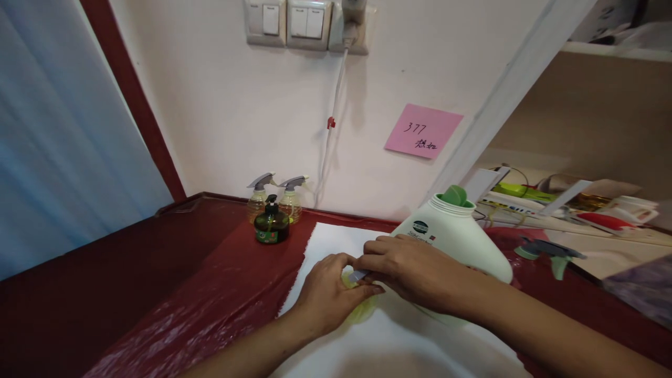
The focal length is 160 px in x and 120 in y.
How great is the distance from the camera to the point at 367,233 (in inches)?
19.51

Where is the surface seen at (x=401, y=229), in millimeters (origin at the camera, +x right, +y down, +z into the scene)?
(133, 101, 307)

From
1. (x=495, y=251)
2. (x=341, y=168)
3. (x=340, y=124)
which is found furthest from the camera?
(x=341, y=168)

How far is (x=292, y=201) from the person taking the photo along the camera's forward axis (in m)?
0.473

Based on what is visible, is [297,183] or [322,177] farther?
[322,177]

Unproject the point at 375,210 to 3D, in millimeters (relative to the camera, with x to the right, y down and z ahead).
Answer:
(154, 101, 561)

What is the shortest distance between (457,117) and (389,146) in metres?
0.168

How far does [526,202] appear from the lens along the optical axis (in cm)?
64.3

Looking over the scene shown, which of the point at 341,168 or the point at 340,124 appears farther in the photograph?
the point at 341,168

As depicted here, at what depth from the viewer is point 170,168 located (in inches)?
22.00

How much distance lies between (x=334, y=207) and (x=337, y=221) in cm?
6.9

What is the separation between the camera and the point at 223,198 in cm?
60.0

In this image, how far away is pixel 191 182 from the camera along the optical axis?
0.596 meters

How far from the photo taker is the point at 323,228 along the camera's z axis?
1.628ft

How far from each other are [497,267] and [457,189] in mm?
143

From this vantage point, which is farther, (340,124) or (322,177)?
(322,177)

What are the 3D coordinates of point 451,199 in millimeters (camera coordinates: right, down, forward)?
(179, 22, 246)

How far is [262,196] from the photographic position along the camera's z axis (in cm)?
44.5

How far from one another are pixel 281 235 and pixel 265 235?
38mm

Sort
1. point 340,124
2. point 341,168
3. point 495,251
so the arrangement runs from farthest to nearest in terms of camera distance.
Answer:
point 341,168, point 340,124, point 495,251

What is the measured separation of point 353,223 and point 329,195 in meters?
0.144

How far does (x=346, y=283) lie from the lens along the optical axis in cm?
23.3

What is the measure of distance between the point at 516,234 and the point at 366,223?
49.3 cm
